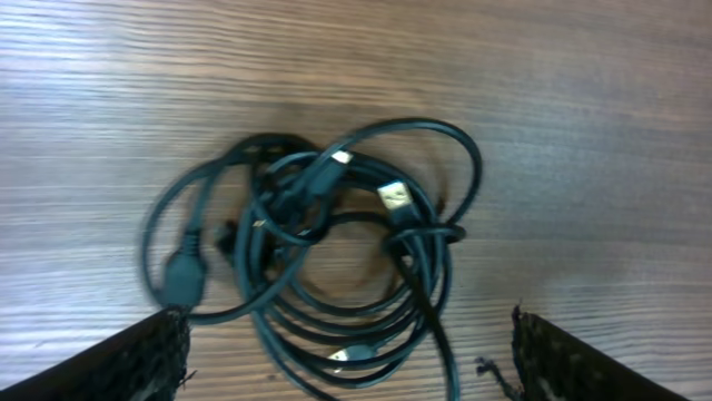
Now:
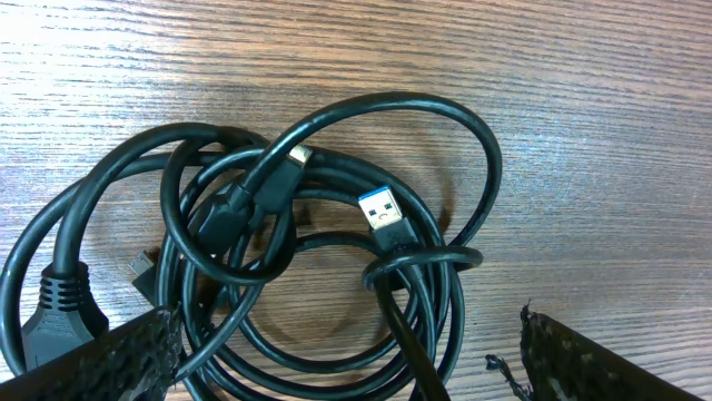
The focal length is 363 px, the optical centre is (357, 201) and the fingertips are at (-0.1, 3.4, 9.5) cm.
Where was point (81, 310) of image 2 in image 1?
[198, 256]
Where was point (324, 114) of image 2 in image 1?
[361, 132]
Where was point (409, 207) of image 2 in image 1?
[414, 195]
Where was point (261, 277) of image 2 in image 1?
[311, 241]
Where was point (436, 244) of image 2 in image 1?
[433, 222]
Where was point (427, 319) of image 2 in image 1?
[425, 277]
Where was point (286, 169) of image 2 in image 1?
[331, 167]
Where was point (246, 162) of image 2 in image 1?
[302, 161]
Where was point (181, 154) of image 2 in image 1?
[261, 155]
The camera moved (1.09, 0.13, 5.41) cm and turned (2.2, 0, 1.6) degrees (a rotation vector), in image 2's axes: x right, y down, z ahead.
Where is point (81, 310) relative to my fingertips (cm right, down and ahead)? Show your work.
Same point in image 1: (198, 256)
Lens distortion: small
Corrected for the turn = (198, 256) rotated by (-2.2, 0, -1.6) degrees = (199, 275)
Disparity in x = 199 - 81 = 118 px
Pixels from centre = 199 - 357 = -158 px
Depth = (focal length × move right - pixels from centre × move ahead) / disparity = (363 × 1.09 - (-158) × 5.41) / 118 = (395.67 - (-854.78)) / 118 = 1250.45 / 118 = 10.6 cm
Right of the camera = (x - centre x) × depth / focal length = (81 - 357) × 10.6 / 363 = -8.1 cm
Down from the camera = (y - centre y) × depth / focal length = (310 - 201) × 10.6 / 363 = 3.2 cm
From the fingertips = (right, down, depth) - fingertips = (-8.1, 3.2, 10.6) - (-0.1, 3.4, 9.5) = (-8.0, -0.2, 1.1) cm
Would closing now pinch that exact spot? no
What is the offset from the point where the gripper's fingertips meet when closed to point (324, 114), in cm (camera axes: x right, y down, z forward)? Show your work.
Same point in image 1: (361, 132)
Lens distortion: small
Corrected for the turn = (361, 132) rotated by (-2.2, 0, -1.6) degrees = (359, 146)
Disparity in x = 359 - 324 = 35 px
Pixels from centre = 359 - 357 = 2 px
Depth = (focal length × move right - pixels from centre × move ahead) / disparity = (363 × 1.09 - 2 × 5.41) / 35 = (395.67 - 10.82) / 35 = 384.85 / 35 = 11.0 cm
Right of the camera = (x - centre x) × depth / focal length = (324 - 357) × 11.0 / 363 = -1.0 cm
Down from the camera = (y - centre y) × depth / focal length = (114 - 201) × 11.0 / 363 = -2.6 cm
From the fingertips = (right, down, depth) - fingertips = (-1.0, -2.6, 11.0) - (-0.1, 3.4, 9.5) = (-0.9, -6.0, 1.5) cm
Would closing now pinch that exact spot? no
